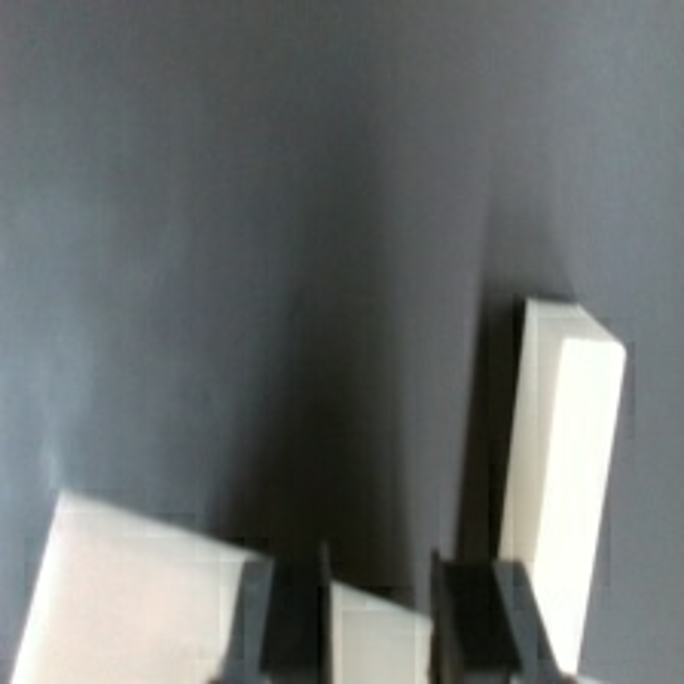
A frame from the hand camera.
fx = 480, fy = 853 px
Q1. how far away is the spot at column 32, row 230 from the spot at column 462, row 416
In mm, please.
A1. I get 161 mm.

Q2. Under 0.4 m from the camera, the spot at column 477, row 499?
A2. Yes.

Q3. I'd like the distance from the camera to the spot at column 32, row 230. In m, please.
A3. Depth: 0.169 m.

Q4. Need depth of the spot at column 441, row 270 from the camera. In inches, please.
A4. The camera is 7.0 in from the spot at column 441, row 270.

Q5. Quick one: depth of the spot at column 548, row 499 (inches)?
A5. It's 6.4 in away.

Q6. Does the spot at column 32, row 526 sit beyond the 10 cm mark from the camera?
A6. Yes.

